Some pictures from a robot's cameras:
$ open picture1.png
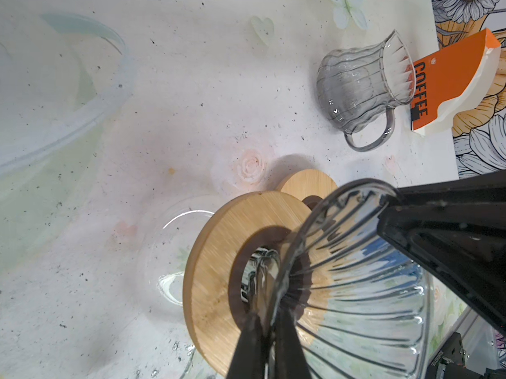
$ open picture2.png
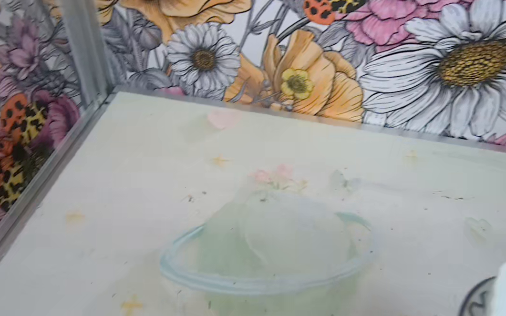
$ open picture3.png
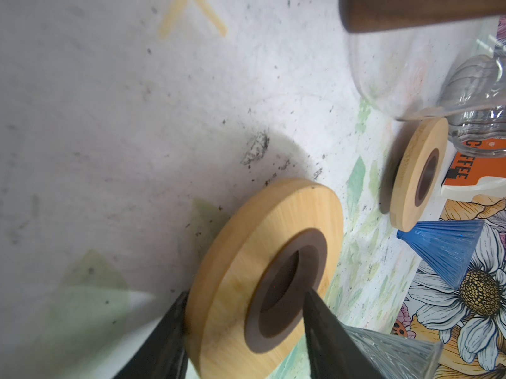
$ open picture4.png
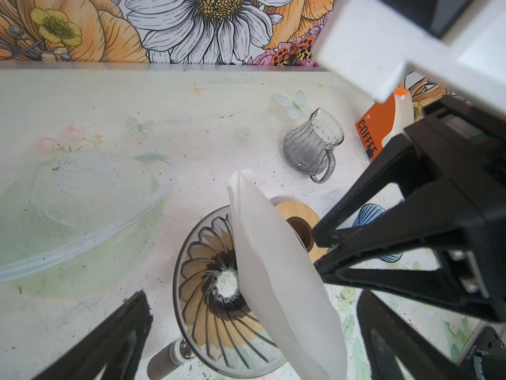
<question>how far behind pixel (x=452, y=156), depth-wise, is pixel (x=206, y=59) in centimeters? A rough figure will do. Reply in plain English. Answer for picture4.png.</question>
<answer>43 cm behind.</answer>
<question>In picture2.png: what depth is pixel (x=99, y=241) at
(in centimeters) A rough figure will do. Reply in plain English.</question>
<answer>Maybe 38 cm.</answer>
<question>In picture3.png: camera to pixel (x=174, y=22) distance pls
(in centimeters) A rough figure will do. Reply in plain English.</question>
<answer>It's about 6 cm away.</answer>
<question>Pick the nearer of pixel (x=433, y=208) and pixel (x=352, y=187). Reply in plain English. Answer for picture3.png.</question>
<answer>That would be pixel (x=352, y=187).</answer>
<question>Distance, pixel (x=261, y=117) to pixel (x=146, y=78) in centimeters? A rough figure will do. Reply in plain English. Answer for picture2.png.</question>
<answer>Somewhere around 23 cm.</answer>
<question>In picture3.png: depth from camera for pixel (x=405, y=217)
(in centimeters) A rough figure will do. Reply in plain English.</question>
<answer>Somewhere near 22 cm.</answer>
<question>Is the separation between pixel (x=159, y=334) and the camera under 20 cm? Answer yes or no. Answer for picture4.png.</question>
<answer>no</answer>
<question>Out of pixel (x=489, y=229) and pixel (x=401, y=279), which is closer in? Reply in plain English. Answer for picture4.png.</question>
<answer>Closer: pixel (x=489, y=229)</answer>
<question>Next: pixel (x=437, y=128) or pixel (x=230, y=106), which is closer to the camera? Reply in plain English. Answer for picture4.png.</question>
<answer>Pretty sure it's pixel (x=437, y=128).</answer>
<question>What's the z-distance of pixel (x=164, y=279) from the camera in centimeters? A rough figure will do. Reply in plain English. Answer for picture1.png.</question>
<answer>25 cm, roughly.</answer>
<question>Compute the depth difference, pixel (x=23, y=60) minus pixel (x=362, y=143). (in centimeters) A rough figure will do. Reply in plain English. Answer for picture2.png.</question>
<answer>Something like -10 cm.</answer>
